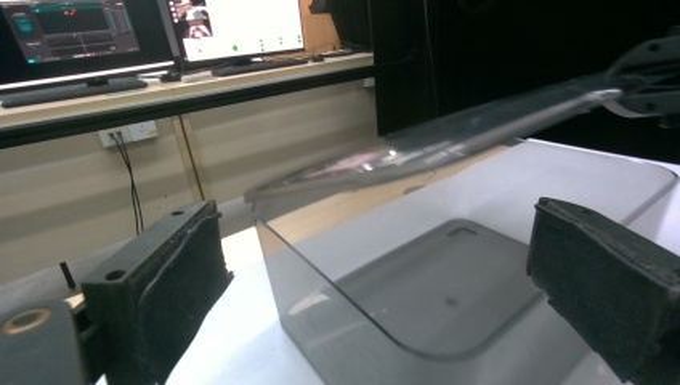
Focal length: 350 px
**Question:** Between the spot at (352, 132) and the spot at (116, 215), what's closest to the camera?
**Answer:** the spot at (116, 215)

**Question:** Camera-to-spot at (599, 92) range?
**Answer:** 140 millimetres

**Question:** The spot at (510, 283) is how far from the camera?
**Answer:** 276 millimetres

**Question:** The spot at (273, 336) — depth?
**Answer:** 249 millimetres

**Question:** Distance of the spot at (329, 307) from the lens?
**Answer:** 158 millimetres

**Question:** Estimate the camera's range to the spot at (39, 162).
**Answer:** 1058 millimetres

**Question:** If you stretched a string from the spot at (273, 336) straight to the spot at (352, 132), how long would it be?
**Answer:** 1560 millimetres

